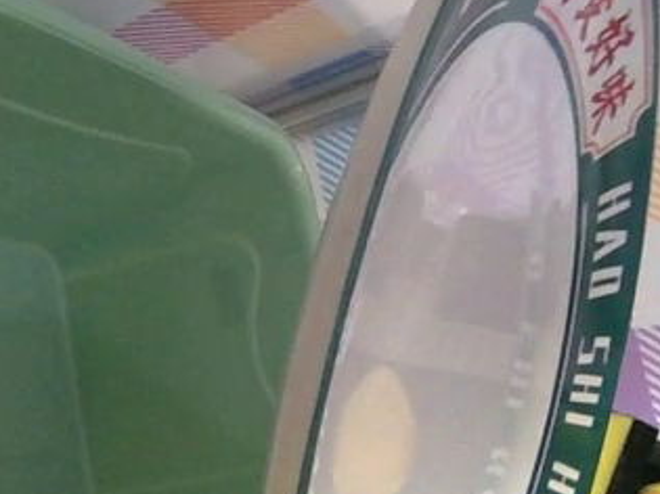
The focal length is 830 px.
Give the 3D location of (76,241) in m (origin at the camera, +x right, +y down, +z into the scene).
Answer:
(-0.172, -0.004, 0.547)

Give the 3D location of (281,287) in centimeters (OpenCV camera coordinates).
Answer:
(-3.0, 2.6, 50.6)

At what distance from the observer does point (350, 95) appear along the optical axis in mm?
846

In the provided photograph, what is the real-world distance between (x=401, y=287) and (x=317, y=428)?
0.076 m

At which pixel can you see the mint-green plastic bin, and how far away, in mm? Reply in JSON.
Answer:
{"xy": [80, 348], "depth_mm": 556}

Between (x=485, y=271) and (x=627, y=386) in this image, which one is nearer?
(x=485, y=271)

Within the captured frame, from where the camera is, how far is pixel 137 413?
1.756 feet

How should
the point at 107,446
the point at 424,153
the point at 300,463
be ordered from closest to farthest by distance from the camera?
the point at 300,463, the point at 424,153, the point at 107,446

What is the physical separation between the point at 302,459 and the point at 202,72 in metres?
0.740

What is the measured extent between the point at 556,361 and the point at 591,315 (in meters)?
0.015

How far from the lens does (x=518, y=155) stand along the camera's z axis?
171 mm

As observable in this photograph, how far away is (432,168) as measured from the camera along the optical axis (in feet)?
0.481

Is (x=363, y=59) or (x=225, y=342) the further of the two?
(x=363, y=59)

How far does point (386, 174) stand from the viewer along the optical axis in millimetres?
81

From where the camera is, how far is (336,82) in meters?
0.850

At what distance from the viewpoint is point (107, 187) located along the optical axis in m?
0.489

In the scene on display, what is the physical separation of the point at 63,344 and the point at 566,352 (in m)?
0.421

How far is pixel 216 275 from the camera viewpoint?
0.524 meters
